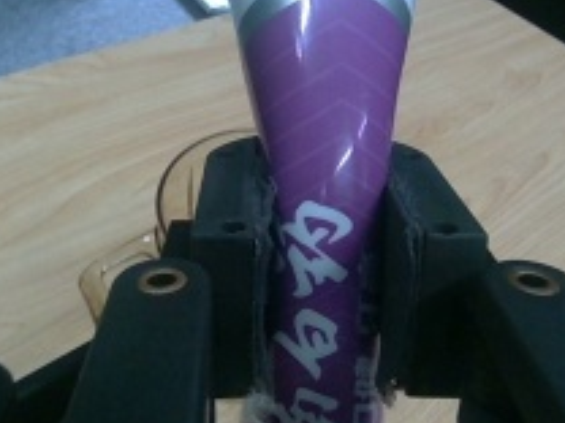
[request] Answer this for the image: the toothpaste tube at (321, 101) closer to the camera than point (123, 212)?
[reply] Yep.
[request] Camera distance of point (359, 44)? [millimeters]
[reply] 75 mm.
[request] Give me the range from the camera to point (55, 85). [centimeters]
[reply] 39.7 cm.
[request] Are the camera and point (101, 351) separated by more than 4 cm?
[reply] Yep.
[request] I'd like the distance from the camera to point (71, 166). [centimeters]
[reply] 35.1 cm.
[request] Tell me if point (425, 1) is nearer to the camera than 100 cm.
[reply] Yep.
